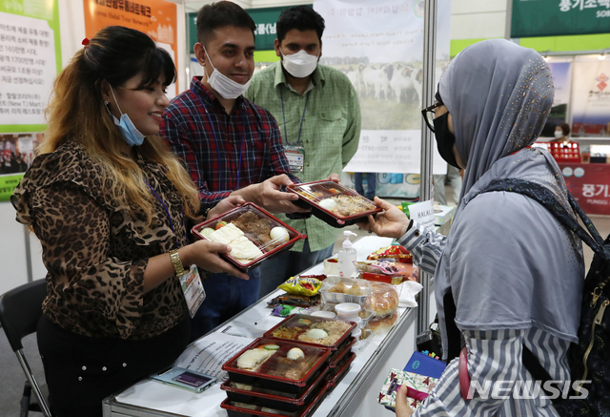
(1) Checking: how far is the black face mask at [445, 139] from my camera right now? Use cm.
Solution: 143.7 cm or so.
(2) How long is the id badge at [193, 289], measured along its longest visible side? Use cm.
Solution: 11.2 cm or so.
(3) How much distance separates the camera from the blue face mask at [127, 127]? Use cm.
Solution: Its depth is about 160.9 cm.
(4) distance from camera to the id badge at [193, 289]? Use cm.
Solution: 155.9 cm, roughly.
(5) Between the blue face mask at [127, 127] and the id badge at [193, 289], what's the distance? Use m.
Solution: Approximately 0.402 m.
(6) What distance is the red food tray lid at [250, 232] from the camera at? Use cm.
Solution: About 165.5 cm from the camera.
